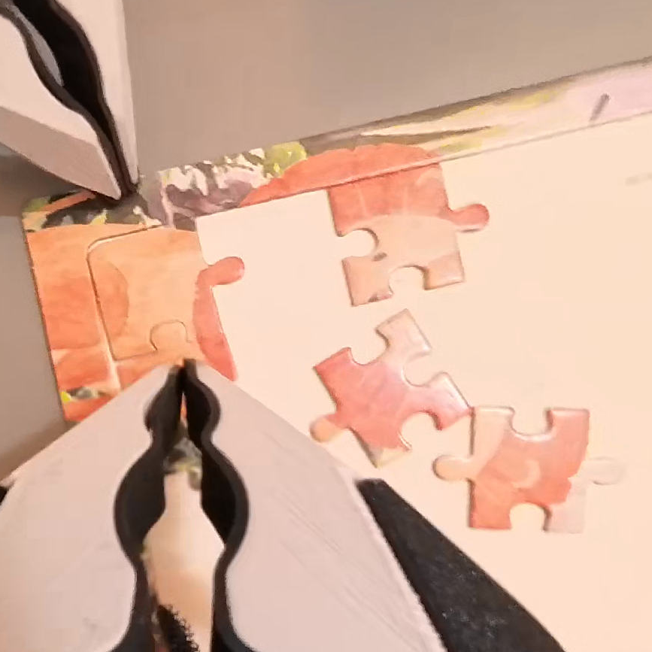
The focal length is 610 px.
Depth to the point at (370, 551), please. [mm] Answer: around 82 millimeters
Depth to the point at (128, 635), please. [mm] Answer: around 62 millimeters
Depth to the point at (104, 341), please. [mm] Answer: around 164 millimeters
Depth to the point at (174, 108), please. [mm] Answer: around 180 millimeters
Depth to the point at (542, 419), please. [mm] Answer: around 183 millimeters
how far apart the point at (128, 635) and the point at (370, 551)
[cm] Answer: around 3.5 centimeters
